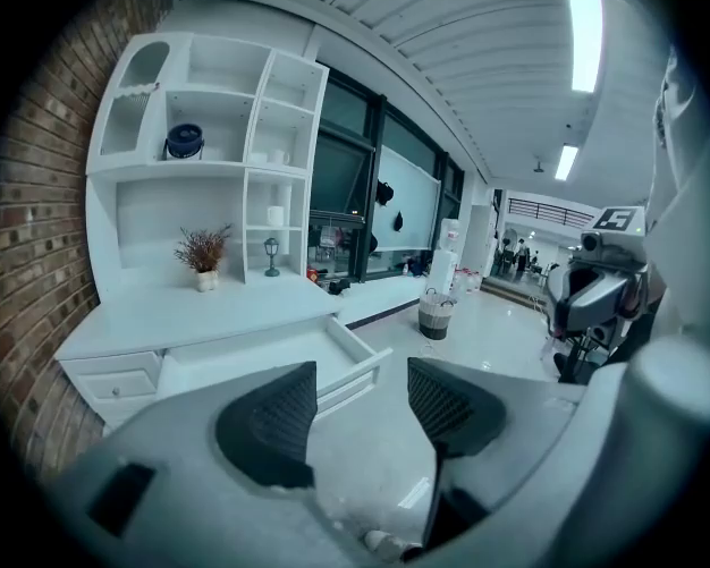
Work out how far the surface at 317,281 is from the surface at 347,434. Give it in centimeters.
approx. 132.3 cm
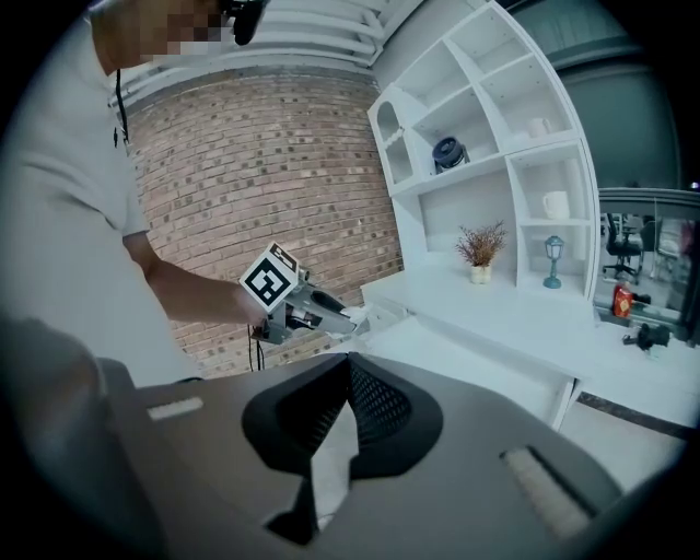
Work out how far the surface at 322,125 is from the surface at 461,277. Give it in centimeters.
approx. 129.9 cm
